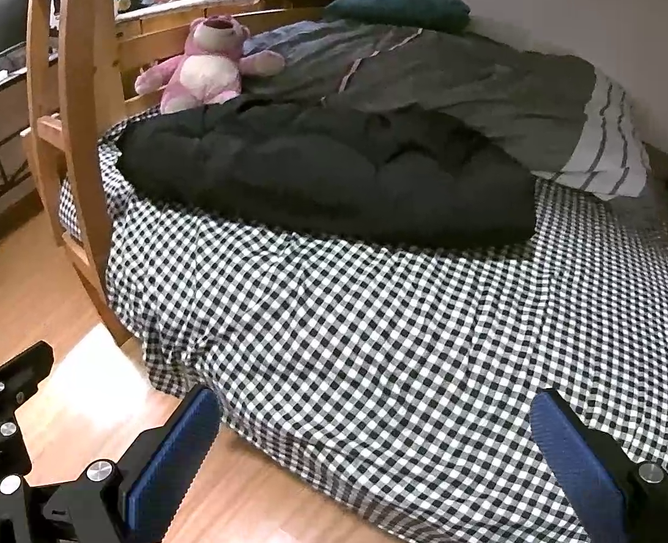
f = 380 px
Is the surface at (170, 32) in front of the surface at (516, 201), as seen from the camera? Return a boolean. False
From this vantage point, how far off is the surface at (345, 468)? Roughly 0.340 m
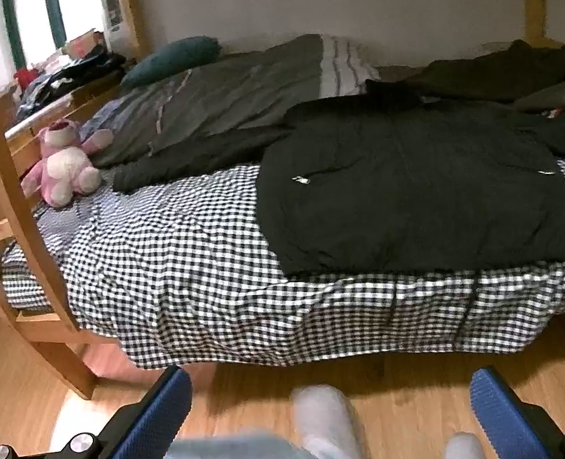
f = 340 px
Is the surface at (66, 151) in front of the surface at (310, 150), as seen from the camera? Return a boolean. False
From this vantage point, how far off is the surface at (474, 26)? Roughly 1.269 m
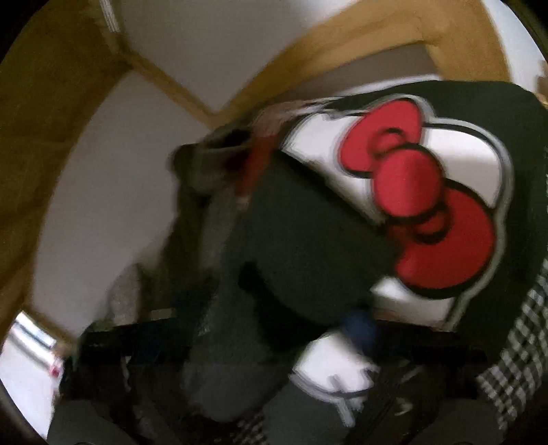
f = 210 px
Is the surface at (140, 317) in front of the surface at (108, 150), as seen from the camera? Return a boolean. True
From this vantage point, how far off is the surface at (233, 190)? Roughly 0.403 m
